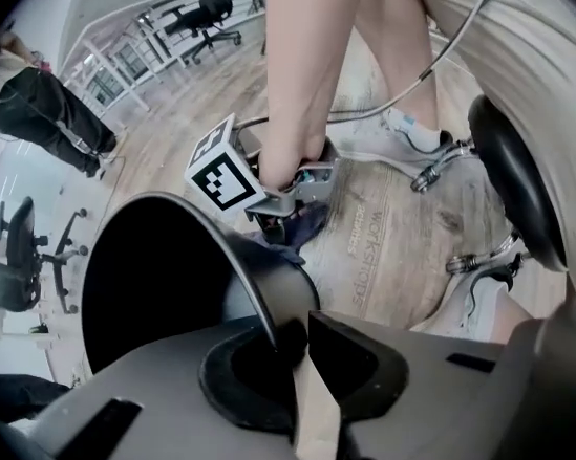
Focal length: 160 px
Q1. Find the depth of the point at (365, 132). [metres] Just the number.
A1. 0.293

Q2. Guess how far the point at (403, 131) is from the lens. [metres] Just the number.
A2. 0.229

Q3. What distance is the point at (261, 177) from the camera at in metres? Just the number.
A3. 0.173

Q4. depth from camera for the point at (404, 247)
[metres] Just the number.
A4. 0.266

Q5. If you measured from the camera, how much farther would the point at (409, 223) be than the point at (398, 318) in metres? Just the number.
A5. 0.046

